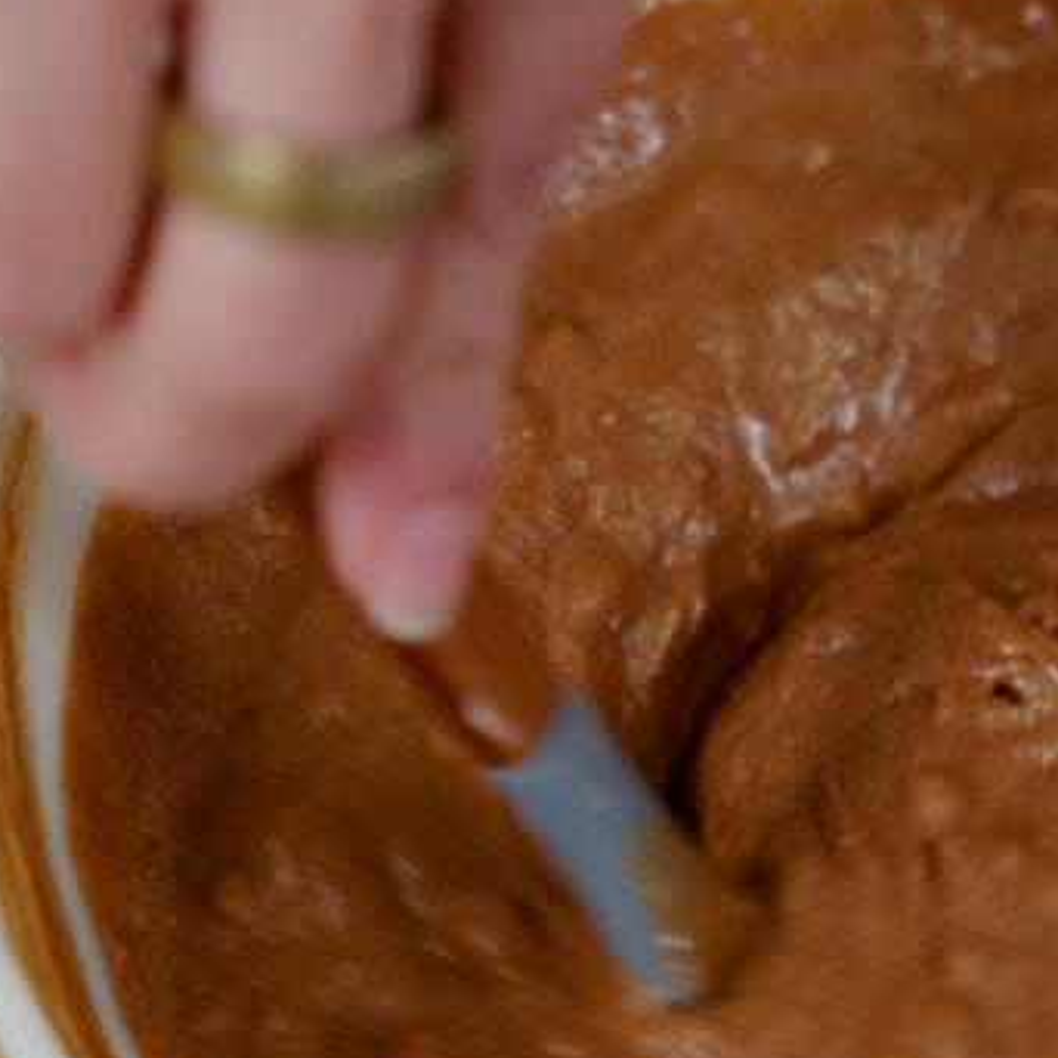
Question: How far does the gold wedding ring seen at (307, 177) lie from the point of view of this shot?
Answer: 27.2 centimetres

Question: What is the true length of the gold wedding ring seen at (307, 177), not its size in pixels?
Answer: 2.0 centimetres

